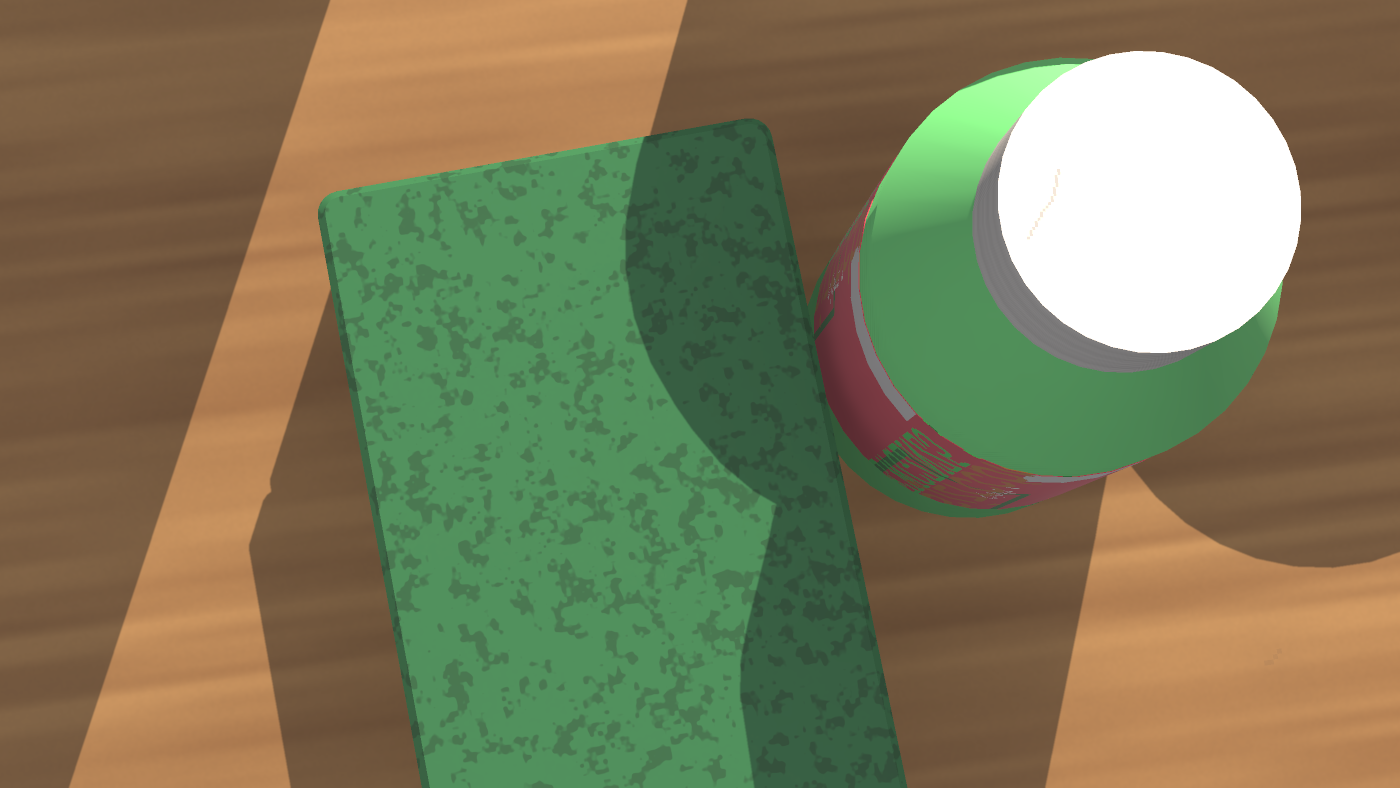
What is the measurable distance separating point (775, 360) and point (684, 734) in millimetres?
47

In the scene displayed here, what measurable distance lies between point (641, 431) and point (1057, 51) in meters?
0.090

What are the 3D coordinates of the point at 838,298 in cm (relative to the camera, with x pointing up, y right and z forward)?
(1.2, 1.7, 27.6)

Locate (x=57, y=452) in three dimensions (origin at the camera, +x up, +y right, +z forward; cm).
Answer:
(-0.8, -8.7, 30.7)

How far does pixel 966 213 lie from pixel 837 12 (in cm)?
9.5

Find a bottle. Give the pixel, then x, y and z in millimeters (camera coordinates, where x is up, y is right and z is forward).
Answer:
(1055,281), at (11, 34, 219)

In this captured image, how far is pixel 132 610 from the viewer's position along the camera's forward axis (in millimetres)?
304

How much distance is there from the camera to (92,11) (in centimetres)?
31.5

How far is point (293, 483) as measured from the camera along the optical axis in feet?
1.011

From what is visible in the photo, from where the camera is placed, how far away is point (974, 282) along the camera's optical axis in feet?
0.768

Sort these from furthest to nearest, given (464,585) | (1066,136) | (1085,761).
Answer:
(1085,761), (464,585), (1066,136)

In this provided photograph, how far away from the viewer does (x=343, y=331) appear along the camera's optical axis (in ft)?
0.917

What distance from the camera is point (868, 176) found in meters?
0.319

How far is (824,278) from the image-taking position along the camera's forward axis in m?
0.298

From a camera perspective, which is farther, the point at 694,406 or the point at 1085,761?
the point at 1085,761

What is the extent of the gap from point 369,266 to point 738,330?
0.152 ft

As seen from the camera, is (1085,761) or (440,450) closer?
(440,450)

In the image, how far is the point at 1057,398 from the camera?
237 mm
